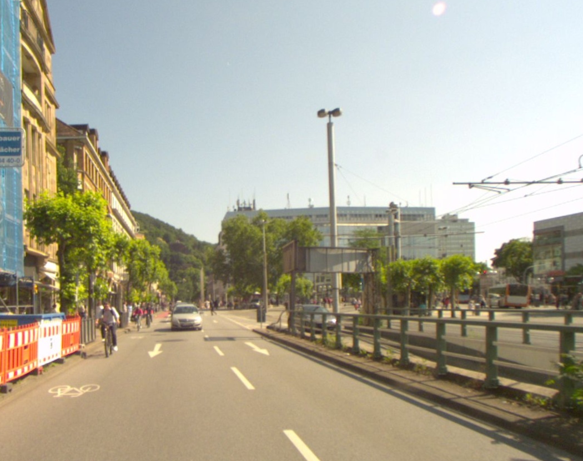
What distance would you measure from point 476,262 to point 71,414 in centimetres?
4326

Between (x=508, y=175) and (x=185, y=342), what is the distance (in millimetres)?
12499

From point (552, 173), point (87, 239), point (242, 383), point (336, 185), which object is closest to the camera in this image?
point (242, 383)

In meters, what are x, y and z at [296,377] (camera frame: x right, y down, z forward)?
(0.02, 2.96, 10.14)

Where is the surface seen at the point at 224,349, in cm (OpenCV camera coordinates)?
(-229, 386, 1616)

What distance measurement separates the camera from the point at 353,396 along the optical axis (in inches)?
335

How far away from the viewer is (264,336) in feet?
73.1

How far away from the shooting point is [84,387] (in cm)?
941

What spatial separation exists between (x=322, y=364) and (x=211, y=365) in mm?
2782

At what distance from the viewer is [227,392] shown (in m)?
8.35

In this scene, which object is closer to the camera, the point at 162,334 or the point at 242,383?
the point at 242,383

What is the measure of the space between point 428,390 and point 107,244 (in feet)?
56.3

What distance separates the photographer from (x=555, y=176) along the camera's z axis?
19860 mm

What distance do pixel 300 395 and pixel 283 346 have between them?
29.6 ft

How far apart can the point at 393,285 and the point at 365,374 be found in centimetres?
3711

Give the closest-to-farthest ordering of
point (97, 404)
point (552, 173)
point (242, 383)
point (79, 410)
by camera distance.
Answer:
point (79, 410) → point (97, 404) → point (242, 383) → point (552, 173)

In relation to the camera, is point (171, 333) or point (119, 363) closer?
point (119, 363)

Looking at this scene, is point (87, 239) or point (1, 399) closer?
point (1, 399)

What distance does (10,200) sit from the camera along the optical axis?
16681mm

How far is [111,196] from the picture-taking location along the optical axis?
58606 mm

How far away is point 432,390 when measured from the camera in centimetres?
878

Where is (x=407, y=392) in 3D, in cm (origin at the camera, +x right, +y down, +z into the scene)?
(186, 281, 906)

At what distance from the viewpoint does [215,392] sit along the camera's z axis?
8.40 metres
